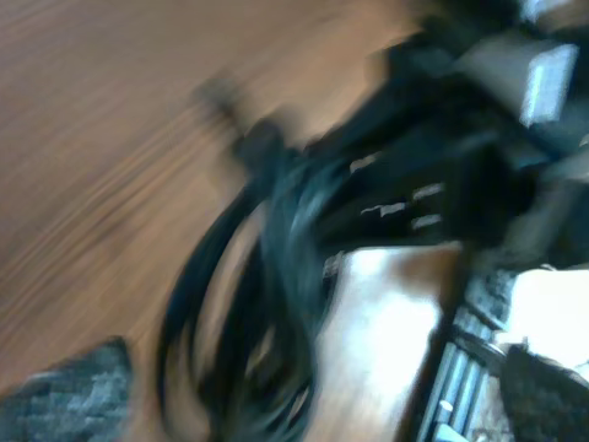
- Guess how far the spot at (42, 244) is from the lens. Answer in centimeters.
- 30.4 cm
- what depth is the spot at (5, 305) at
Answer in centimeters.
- 28.4 cm
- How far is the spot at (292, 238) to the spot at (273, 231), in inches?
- 0.3 in
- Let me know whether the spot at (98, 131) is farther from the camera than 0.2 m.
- yes
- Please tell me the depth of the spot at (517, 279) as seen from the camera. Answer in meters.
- 0.483 m
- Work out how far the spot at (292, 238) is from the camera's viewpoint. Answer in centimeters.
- 15.7 cm
